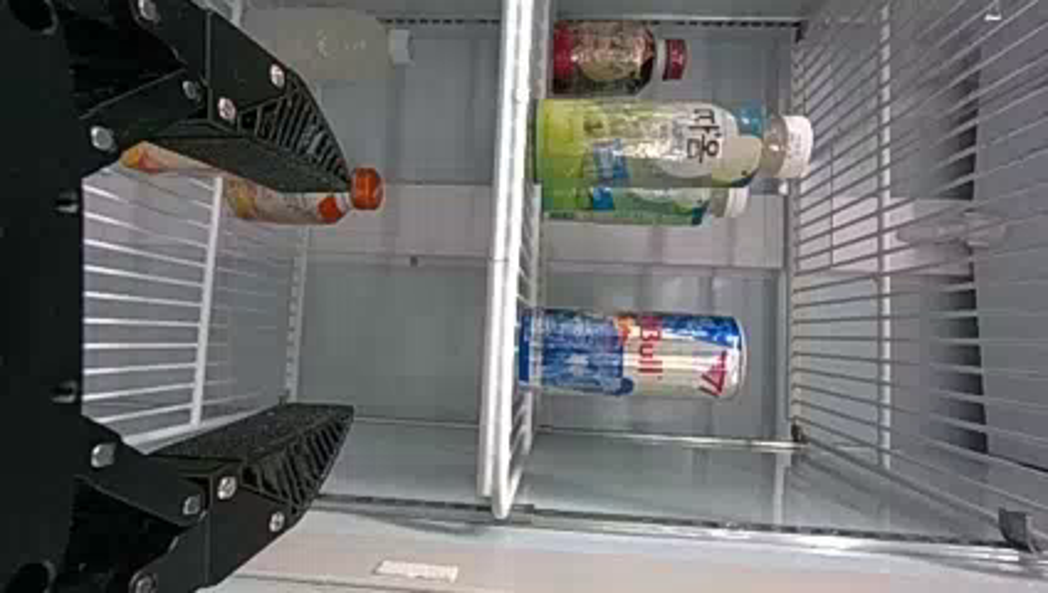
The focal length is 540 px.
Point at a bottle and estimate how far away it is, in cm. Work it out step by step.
Position in the image: (609, 142)
Edge pixels: (537, 143), (811, 143)
Span in the image = 811 − 537 = 274 px
Real span ≈ 17.2 cm
Depth = focal length × real span ÷ span in the image = 540 × 17.2 ÷ 274 = 33.9 cm
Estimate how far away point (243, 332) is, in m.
0.570
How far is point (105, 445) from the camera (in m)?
0.089
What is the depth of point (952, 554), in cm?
27.4
